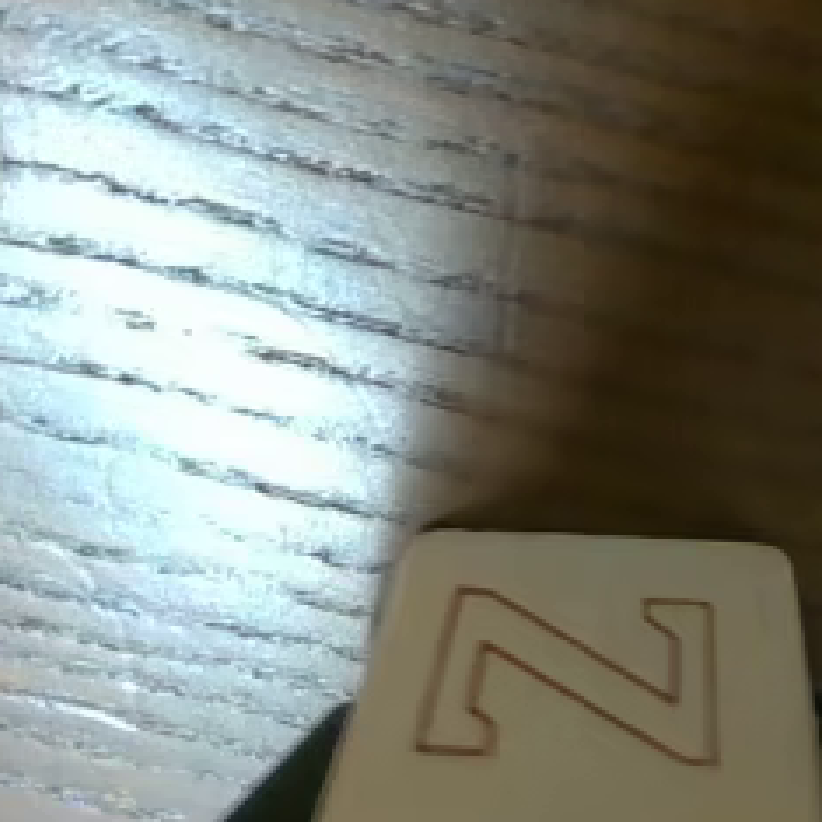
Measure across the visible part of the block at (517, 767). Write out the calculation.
True span ≈ 3.1 cm
Edges: (334, 767), (820, 767)
Span in the image = 820 - 334 = 486 px
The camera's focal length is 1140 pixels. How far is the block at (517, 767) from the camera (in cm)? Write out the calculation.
Depth = focal length * true span / span in the image = 1140 * 3.1 / 486 = 7.3 cm
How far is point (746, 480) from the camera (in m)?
0.087
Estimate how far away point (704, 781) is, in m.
0.070
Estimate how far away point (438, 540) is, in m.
0.088
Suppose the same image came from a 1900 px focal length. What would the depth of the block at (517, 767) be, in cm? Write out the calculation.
Depth = focal length * true span / span in the image = 1900 * 3.1 / 486 = 12.1 cm
